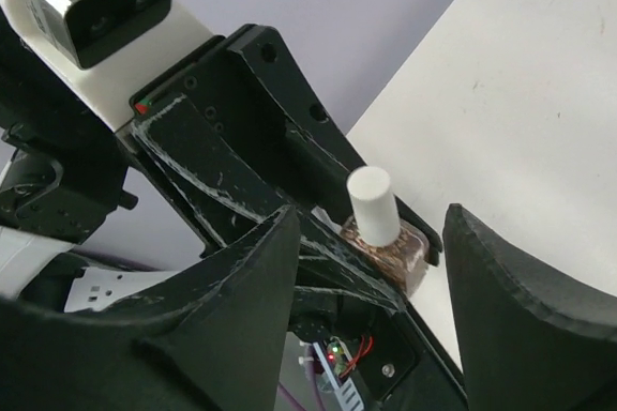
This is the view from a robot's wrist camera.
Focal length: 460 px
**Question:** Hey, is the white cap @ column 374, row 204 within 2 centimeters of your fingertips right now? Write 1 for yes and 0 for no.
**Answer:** 1

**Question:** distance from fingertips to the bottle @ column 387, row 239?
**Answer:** roughly 29 millimeters

